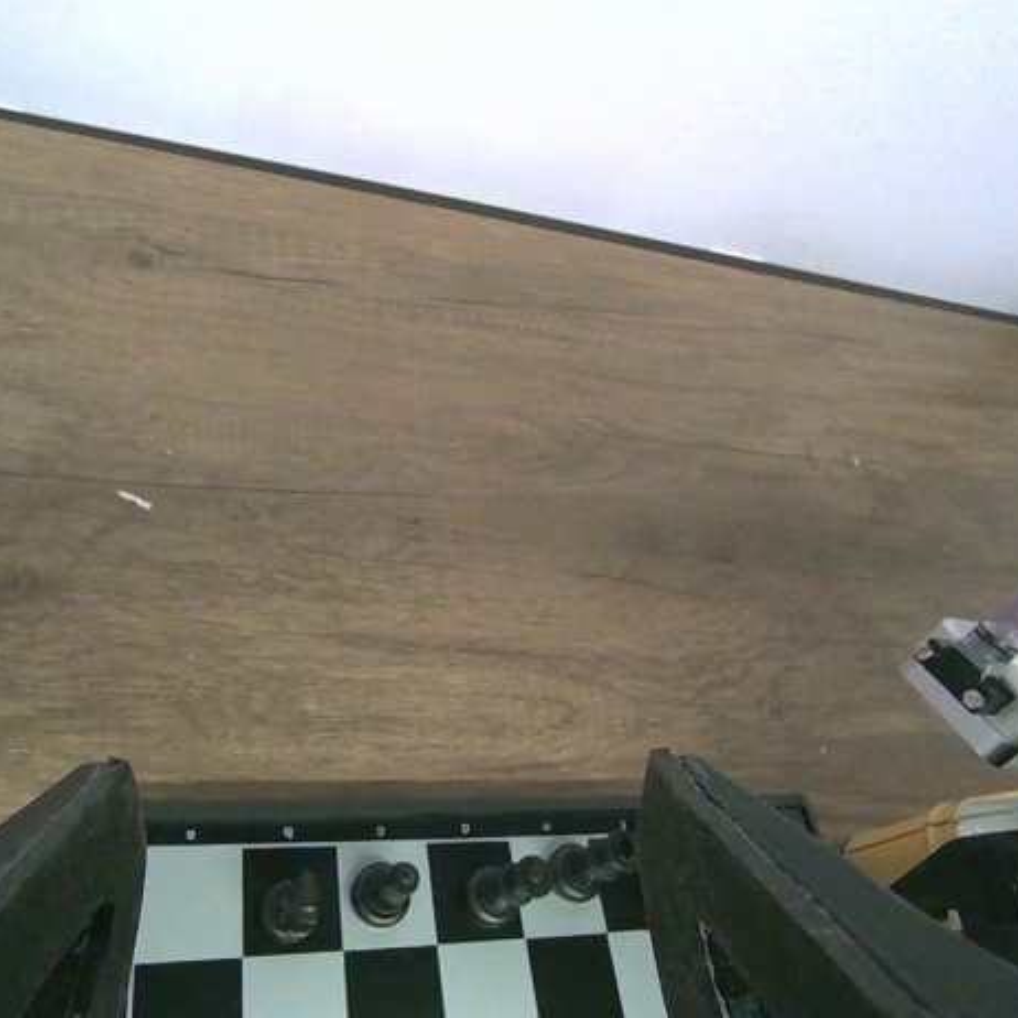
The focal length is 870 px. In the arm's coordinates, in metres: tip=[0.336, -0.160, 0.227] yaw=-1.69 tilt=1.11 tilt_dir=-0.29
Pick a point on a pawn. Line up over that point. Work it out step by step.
Pawn: pixel (382, 895)
Going straight down, the gripper lands: below the picture
Error right in the picture ≈ 0.058 m
Error up in the picture ≈ 0.033 m
Picture right, in the arm's axes = (cos(yaw), sin(yaw)) = (cos(-1.69), sin(-1.69)) = (-0.119, -0.993)
Picture up, in the arm's axes = (-sin(yaw), cos(yaw)) = (0.993, -0.119)
Move = error right · picture right + error up · picture up = 0.058 · (-0.119, -0.993) + 0.033 · (0.993, -0.119) = (0.026, -0.062) m
New position = tip + move = (0.336, -0.160) + (0.026, -0.062) = (0.362, -0.222) m
Length of the move = √(0.026² + (-0.062)²) = 0.067 m
Lined up already (within 0.02 m)? 0.067 ≥ 0.02, so no
